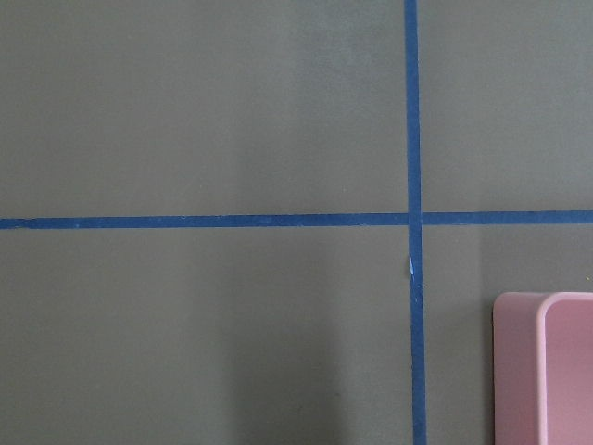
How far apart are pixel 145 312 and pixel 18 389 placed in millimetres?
134

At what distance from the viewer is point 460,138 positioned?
1.131 feet

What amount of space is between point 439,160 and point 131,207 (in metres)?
0.263

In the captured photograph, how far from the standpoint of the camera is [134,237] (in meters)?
0.371

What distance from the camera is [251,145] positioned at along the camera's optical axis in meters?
0.364

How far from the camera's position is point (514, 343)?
0.900ft

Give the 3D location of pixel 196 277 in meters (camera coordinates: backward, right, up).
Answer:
(-0.362, -0.085, -0.048)

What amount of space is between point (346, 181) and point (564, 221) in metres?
0.172

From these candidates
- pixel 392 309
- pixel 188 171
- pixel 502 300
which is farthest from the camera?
pixel 188 171

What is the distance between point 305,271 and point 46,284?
229mm

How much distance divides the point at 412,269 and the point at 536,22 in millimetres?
222

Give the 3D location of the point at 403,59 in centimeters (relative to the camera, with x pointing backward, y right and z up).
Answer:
(-35.4, 8.7, 13.3)

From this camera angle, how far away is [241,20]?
1.222 ft

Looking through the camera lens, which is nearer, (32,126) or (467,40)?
(467,40)

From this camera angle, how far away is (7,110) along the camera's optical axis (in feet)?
1.289

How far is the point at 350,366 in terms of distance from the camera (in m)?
0.343

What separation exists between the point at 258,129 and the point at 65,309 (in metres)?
0.230

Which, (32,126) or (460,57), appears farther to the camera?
(32,126)

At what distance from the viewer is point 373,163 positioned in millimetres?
351

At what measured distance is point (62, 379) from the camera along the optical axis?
37.0 centimetres

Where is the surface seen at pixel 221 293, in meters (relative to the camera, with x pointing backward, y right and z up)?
(-0.359, -0.063, -0.061)

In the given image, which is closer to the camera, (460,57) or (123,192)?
(460,57)

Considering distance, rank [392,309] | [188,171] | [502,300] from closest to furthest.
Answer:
1. [502,300]
2. [392,309]
3. [188,171]
